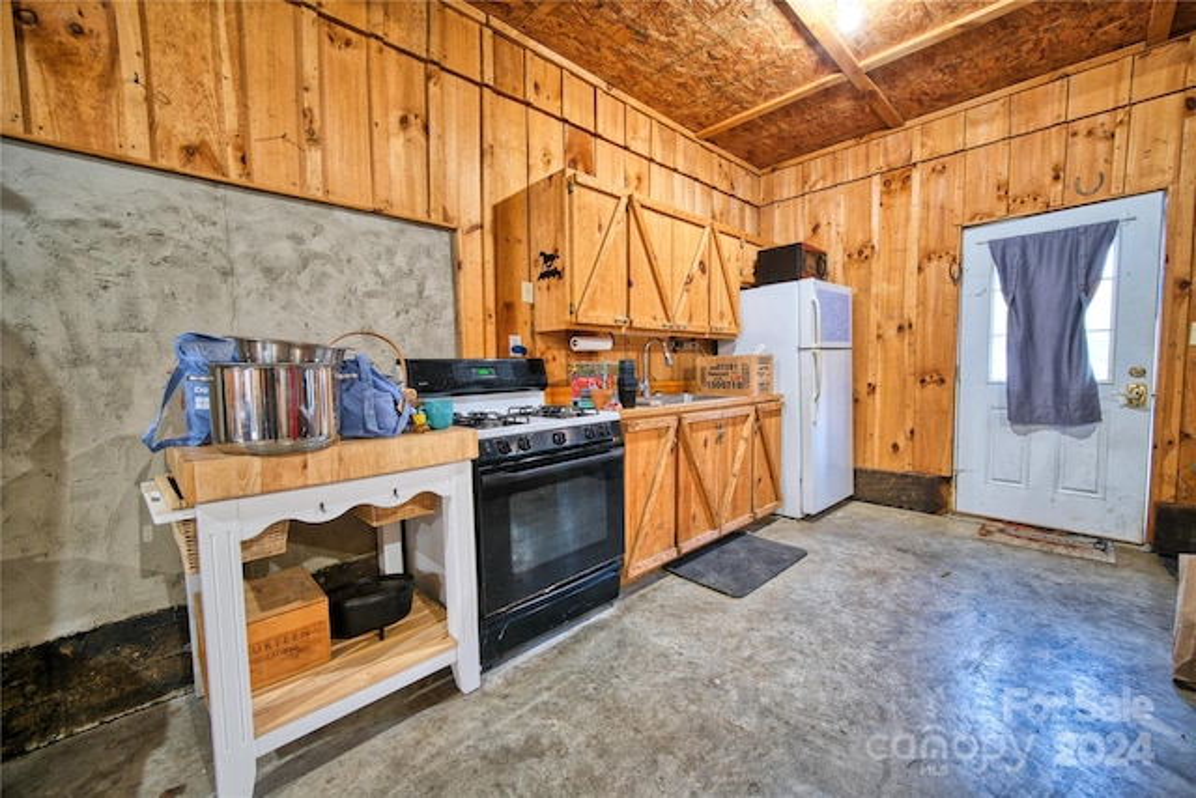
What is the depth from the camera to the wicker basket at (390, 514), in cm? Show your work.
Edge pixels: (355, 516), (438, 500)
Physical span across the line of sight ≈ 31.8 cm
Span in pixels = sqrt((438 - 355)^2 + (516 - 500)^2) = 85 px
Focal length ≈ 480 px
Depth = focal length * physical span / span in pixels = 480 * 31.8 / 85 = 179.6 cm
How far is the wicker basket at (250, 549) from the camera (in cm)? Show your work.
Edge pixels: (178, 549), (289, 528)
Physical span across the line of sight ≈ 34.2 cm
Span in pixels = sqrt((289 - 178)^2 + (549 - 528)^2) = 113 px
Depth = focal length * physical span / span in pixels = 480 * 34.2 / 113 = 145.3 cm
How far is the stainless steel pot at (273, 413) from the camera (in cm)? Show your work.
Edge pixels: (209, 408), (338, 408)
Physical span across the line of sight ≈ 35.3 cm
Span in pixels = 338 - 209 = 129 px
Depth = focal length * physical span / span in pixels = 480 * 35.3 / 129 = 131.3 cm
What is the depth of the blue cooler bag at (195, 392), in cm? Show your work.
Edge pixels: (195, 332), (155, 452)
Physical span across the line of sight ≈ 38.0 cm
Span in pixels = sqrt((195 - 155)^2 + (452 - 332)^2) = 126 px
Depth = focal length * physical span / span in pixels = 480 * 38.0 / 126 = 144.8 cm
